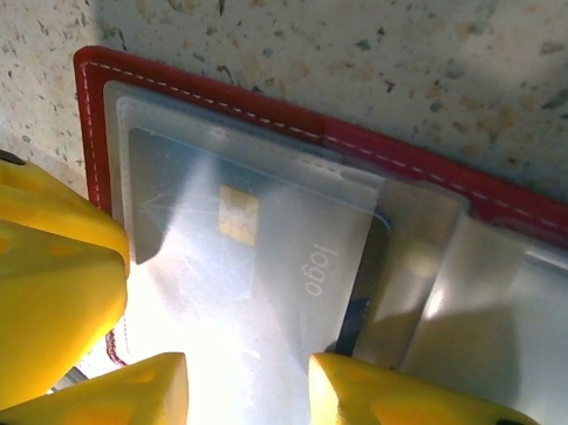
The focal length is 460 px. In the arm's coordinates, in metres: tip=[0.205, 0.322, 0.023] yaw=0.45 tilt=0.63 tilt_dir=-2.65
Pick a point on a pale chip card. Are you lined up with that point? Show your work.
Pale chip card: pixel (241, 259)
Where the gripper would land, going straight down: (271, 351)
Offset right in the image ≈ -0.007 m
Offset up in the image ≈ 0.021 m
Image right, in the arm's axes = (cos(yaw), sin(yaw)) = (cos(0.45), sin(0.45)) = (0.900, 0.435)
Image up, in the arm's axes = (-sin(yaw), cos(yaw)) = (-0.435, 0.900)
Move = offset right * image right + offset up * image up = -0.007 * (0.900, 0.435) + 0.021 * (-0.435, 0.900) = (-0.015, 0.016) m
New position = tip + move = (0.205, 0.322) + (-0.015, 0.016) = (0.190, 0.338) m
Length of the move = sqrt((-0.015)^2 + 0.016^2) = 0.022 m
Lined up (within 0.02 m)? 0.022 >= 0.02, so no
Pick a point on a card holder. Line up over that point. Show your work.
Card holder: pixel (218, 95)
Where the gripper would land, going straight down: (271, 351)
Offset right in the image ≈ -0.015 m
Offset up in the image ≈ 0.053 m
Image right, in the arm's axes = (cos(yaw), sin(yaw)) = (cos(0.45), sin(0.45)) = (0.900, 0.435)
Image up, in the arm's axes = (-sin(yaw), cos(yaw)) = (-0.435, 0.900)
Move = offset right * image right + offset up * image up = -0.015 * (0.900, 0.435) + 0.053 * (-0.435, 0.900) = (-0.037, 0.041) m
New position = tip + move = (0.205, 0.322) + (-0.037, 0.041) = (0.168, 0.363) m
Length of the move = sqrt((-0.037)^2 + 0.041^2) = 0.055 m
Already lined up (within 0.02 m)? 0.055 >= 0.02, so no
